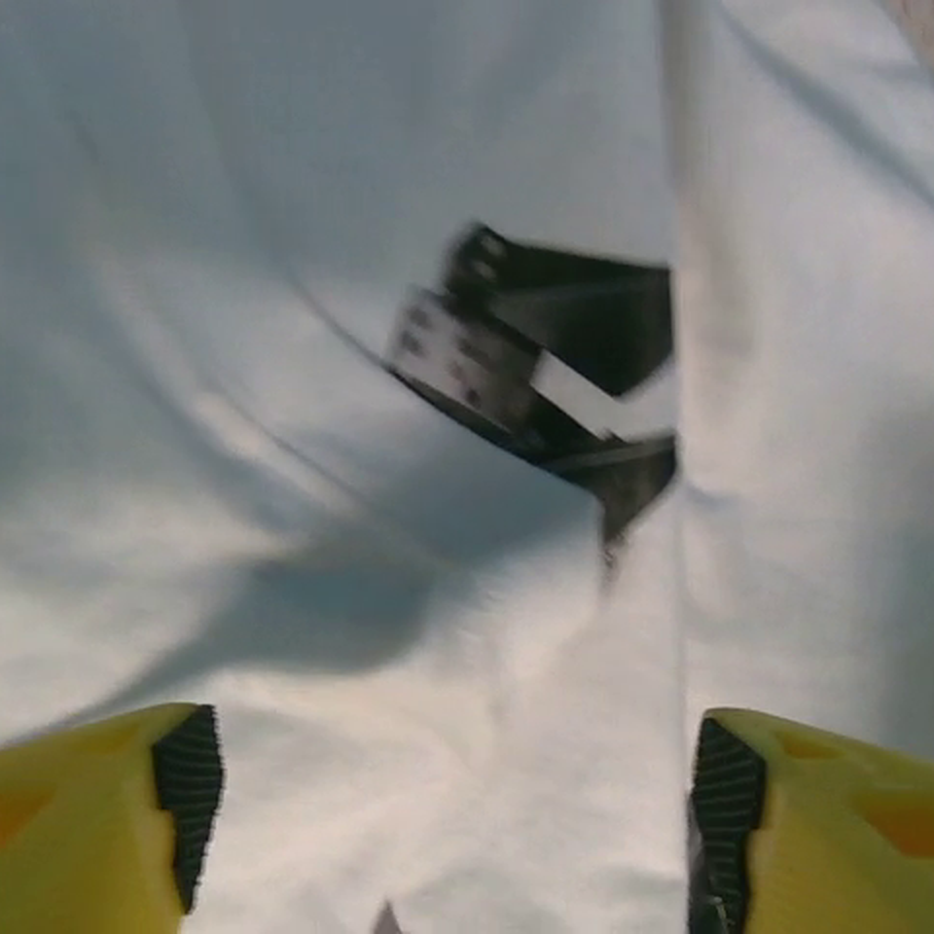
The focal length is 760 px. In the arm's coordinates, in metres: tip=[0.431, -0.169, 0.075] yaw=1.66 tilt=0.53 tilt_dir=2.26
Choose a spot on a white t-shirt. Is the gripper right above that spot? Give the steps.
White t-shirt: at (209, 292)
Going straight down, the gripper lands at: (324, 596)
Error right in the picture ≈ -0.017 m
Error up in the picture ≈ 0.056 m
Picture right, in the arm's axes = (cos(yaw), sin(yaw)) = (cos(1.66), sin(1.66)) = (-0.089, 0.996)
Picture up, in the arm's axes = (-sin(yaw), cos(yaw)) = (-0.996, -0.089)
Move = error right * picture right + error up * picture up = -0.017 * (-0.089, 0.996) + 0.056 * (-0.996, -0.089) = (-0.054, -0.022) m
Goal = tip + move = (0.431, -0.169) + (-0.054, -0.022) = (0.377, -0.191) m
Distance to move = sqrt((-0.054)^2 + (-0.022)^2) = 0.058 m
Lined up (within 0.02 m)? 0.058 >= 0.02, so no
